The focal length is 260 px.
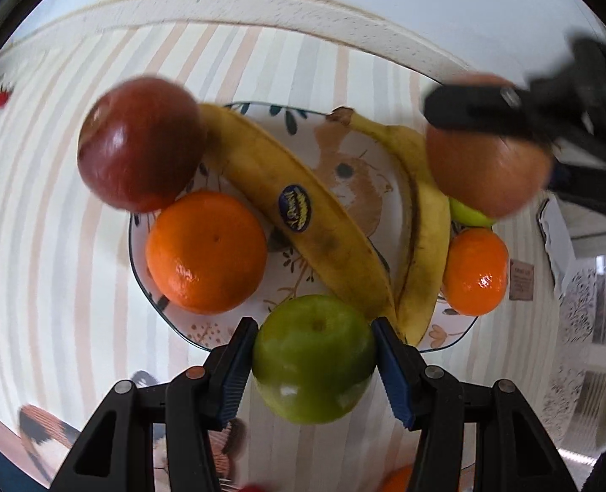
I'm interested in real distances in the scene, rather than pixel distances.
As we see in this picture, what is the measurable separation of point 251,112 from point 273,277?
10.9 centimetres

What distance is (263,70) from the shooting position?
0.617 ft

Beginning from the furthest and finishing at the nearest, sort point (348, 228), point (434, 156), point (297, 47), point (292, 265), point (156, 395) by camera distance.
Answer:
point (297, 47)
point (292, 265)
point (348, 228)
point (434, 156)
point (156, 395)

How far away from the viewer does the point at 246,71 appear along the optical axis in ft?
0.605

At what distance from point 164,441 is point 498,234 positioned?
0.374m

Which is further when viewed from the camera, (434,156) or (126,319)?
(126,319)

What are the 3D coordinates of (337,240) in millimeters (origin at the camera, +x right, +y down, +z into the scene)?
(18, -3, 138)

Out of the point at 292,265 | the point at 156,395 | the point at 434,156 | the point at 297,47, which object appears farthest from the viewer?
the point at 297,47

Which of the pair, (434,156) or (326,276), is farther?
(326,276)

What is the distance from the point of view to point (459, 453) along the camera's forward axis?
36mm

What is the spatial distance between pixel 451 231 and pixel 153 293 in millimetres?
199

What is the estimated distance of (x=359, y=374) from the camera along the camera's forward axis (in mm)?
85

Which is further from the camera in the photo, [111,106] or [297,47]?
[297,47]

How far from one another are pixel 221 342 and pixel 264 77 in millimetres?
205

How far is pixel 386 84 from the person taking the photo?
0.715 feet

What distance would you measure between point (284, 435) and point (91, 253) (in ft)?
0.631

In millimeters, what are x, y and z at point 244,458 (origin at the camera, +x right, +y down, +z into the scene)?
(-46, 160, 143)

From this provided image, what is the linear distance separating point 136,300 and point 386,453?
0.788 feet

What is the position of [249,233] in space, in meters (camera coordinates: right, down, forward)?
(-0.025, -0.006, 0.120)

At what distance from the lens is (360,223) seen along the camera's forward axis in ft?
0.592

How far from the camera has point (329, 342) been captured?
0.282 feet

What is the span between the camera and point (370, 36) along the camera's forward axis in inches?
7.83

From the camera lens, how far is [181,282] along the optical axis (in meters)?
0.106
